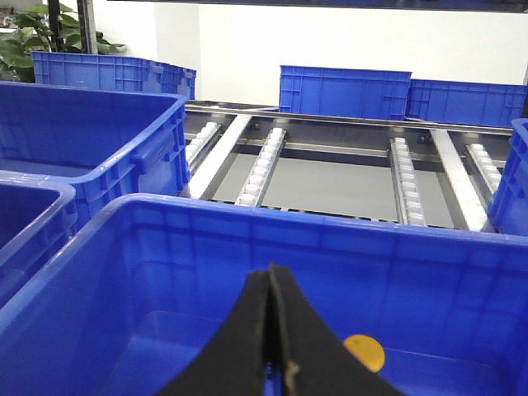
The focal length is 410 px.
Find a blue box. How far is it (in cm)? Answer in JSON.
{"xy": [83, 70], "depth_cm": 150.3}
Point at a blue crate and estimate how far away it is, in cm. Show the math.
Location: (347, 92)
Edges: (280, 89), (407, 96)
Size in the image = √((407 − 280)² + (96 − 89)²) = 127 px
True size ≈ 42.4 cm
Depth = focal length × true size / size in the image = 410 × 42.4 / 127 = 136.9 cm
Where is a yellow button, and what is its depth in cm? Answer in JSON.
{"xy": [361, 346], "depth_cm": 36.4}
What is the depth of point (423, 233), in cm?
37.3
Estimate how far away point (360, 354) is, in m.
0.357
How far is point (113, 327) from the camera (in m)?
0.422
